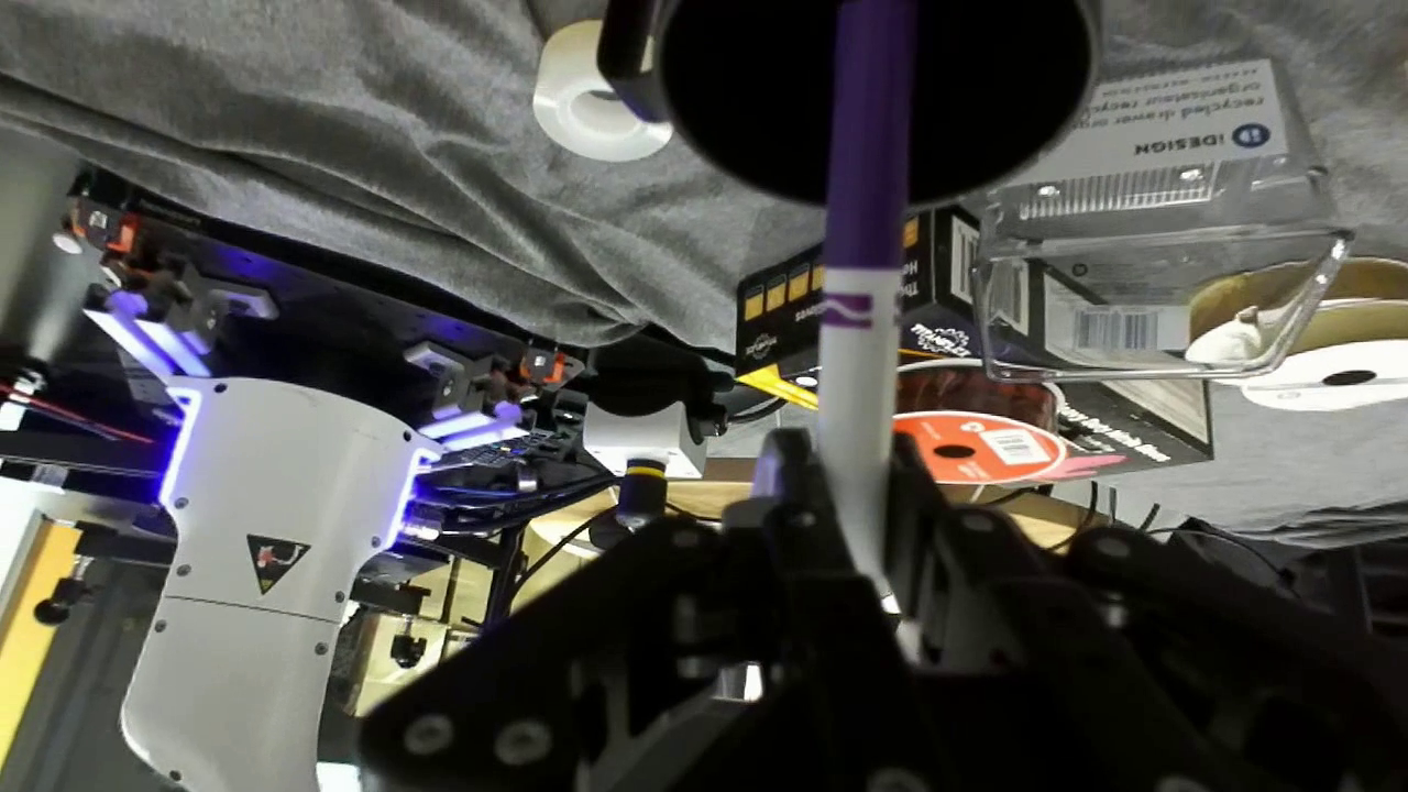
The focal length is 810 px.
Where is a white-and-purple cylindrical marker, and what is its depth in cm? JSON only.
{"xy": [867, 183], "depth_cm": 14.7}
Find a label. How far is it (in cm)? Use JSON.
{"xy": [1170, 119], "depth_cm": 25.6}
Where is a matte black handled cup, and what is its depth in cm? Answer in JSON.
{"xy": [730, 80], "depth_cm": 18.6}
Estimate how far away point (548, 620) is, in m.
0.100
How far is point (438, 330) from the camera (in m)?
0.534
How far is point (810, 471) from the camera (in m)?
0.147
